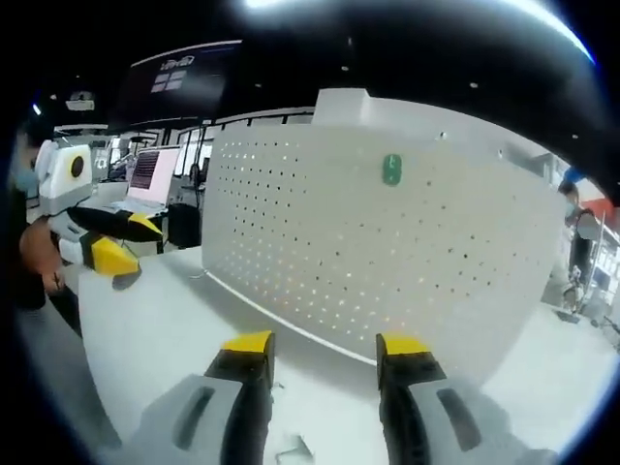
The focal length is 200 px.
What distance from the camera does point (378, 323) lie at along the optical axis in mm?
292

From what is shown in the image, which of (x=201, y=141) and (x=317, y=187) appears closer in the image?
(x=317, y=187)

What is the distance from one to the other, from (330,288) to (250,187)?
0.24 metres

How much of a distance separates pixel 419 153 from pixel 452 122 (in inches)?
107.95

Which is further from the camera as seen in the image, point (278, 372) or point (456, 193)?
point (278, 372)

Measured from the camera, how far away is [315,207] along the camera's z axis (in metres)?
0.31

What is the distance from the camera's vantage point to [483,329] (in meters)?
0.21

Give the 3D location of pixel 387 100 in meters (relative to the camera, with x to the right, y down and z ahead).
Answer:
(0.945, -1.959, 2.338)

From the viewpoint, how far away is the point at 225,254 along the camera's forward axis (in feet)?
1.41

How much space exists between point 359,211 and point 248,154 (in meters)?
0.25

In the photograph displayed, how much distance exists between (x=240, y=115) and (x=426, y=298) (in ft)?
17.01

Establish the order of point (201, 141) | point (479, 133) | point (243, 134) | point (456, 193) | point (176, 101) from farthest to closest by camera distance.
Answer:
point (201, 141) > point (479, 133) > point (176, 101) > point (243, 134) > point (456, 193)

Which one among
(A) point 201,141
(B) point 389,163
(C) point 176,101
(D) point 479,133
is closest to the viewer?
(B) point 389,163

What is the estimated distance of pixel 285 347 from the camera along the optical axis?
12.38 inches

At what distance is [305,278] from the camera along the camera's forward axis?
33.8 centimetres

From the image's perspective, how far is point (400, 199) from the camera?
25.5 centimetres

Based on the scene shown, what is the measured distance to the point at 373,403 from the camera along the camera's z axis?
0.717 ft

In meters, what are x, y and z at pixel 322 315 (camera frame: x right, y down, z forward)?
(0.001, 0.133, 0.334)

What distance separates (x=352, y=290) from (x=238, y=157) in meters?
0.33

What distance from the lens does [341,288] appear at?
31.1cm

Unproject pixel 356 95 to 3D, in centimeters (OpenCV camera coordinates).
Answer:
(48.7, -201.8, 237.6)

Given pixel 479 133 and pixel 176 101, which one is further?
pixel 479 133

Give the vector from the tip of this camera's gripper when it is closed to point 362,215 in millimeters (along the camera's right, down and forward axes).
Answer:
(46, -86, 154)

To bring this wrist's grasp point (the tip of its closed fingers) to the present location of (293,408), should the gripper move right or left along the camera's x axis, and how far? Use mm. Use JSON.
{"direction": "left", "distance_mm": 49}

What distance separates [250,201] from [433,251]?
1.064 feet

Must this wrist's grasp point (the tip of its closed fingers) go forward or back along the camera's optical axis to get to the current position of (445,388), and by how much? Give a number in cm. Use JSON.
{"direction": "back", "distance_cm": 8.5}

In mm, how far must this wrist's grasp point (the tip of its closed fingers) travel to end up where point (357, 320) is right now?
200
